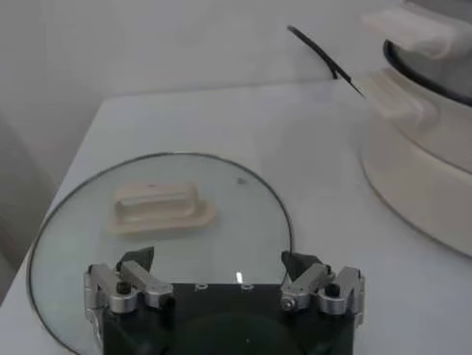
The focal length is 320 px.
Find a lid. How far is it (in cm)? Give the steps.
Location: (221, 236)
Edge pixels: (28, 290), (275, 194)
Apparent span = sqrt((275 - 28)**2 + (290 - 194)**2) = 265 px
Physical span ~ 27.8 cm
Distance = focal length * physical span / apparent span = 320 * 27.8 / 265 = 33.6 cm
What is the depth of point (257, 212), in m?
0.352
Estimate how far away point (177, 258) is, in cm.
31.9
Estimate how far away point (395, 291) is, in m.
0.280
